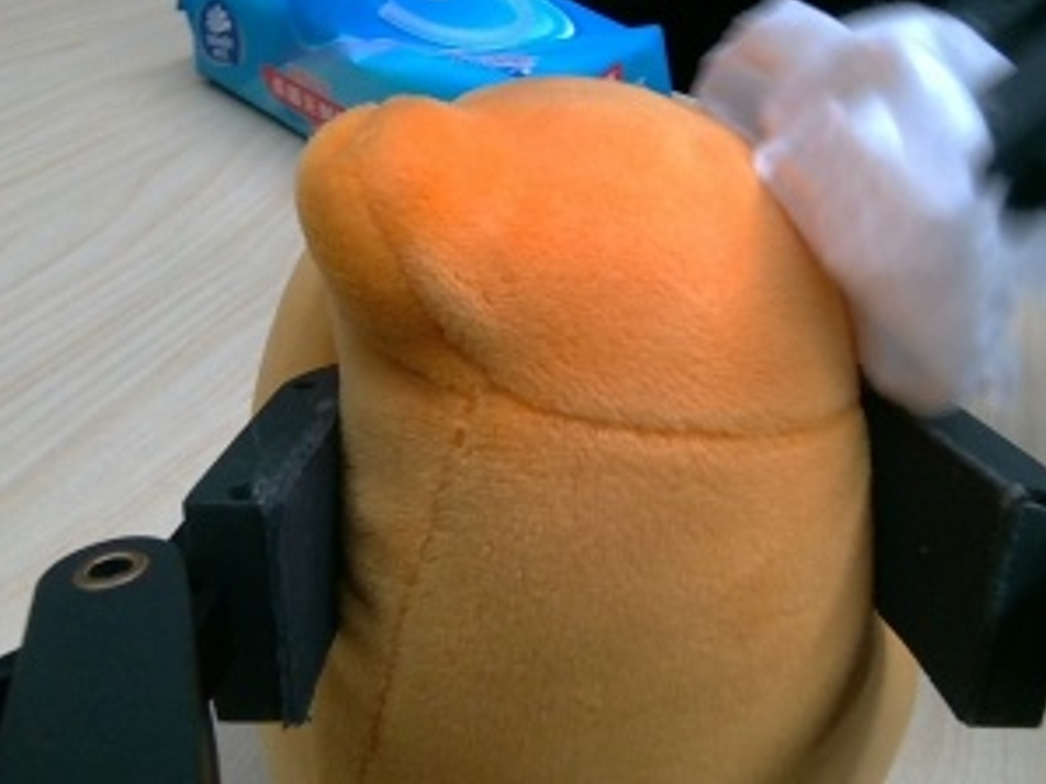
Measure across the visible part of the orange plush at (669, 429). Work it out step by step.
Real size ≈ 5.5 cm
Edge pixels: (345, 440), (863, 424)
Size in pixels = √((863 − 345)² + (440 − 424)²) = 518 px
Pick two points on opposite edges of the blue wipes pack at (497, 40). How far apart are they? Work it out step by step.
Real size ≈ 20.5 cm
Edge pixels: (197, 40), (662, 40)
Size in pixels = 662 − 197 = 465 px
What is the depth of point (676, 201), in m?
0.07
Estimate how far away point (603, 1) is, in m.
0.39
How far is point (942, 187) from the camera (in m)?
0.08
